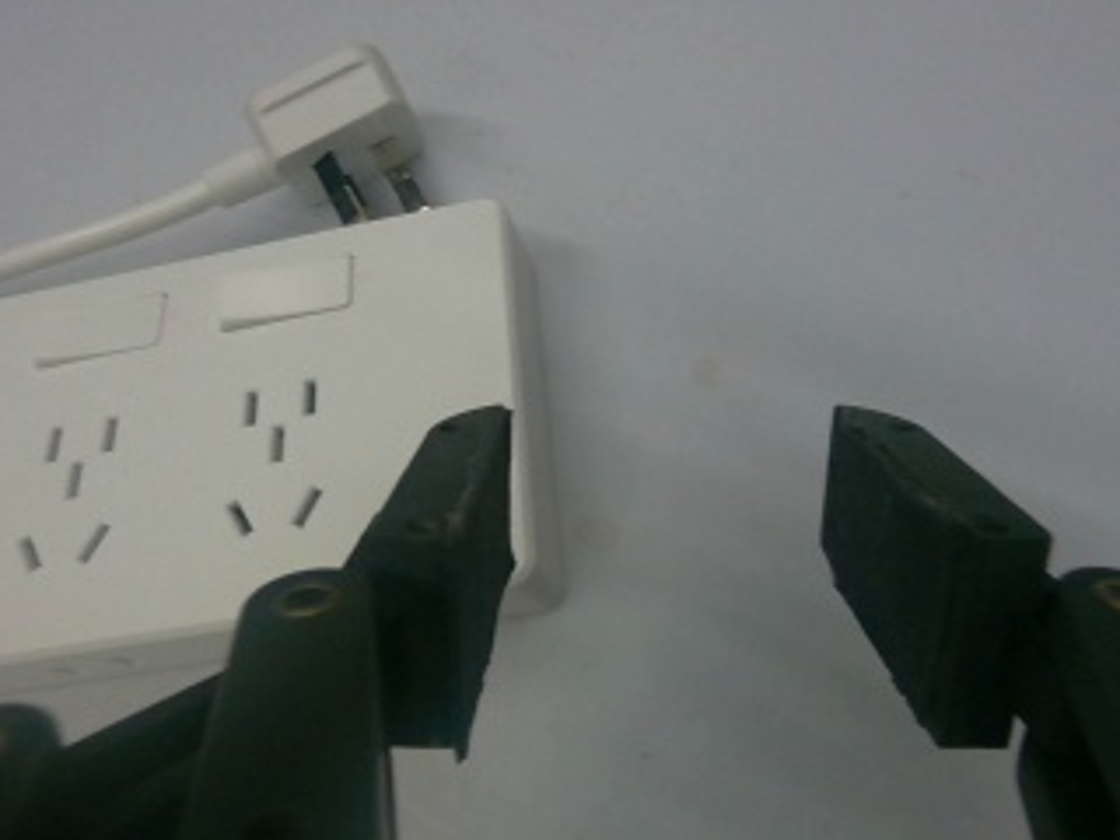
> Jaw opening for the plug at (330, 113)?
34 mm or so.
